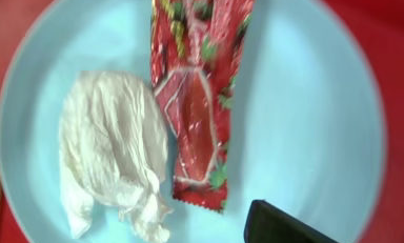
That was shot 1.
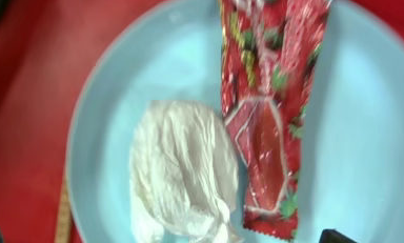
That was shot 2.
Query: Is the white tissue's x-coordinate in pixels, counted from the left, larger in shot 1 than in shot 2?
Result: no
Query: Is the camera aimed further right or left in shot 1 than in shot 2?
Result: right
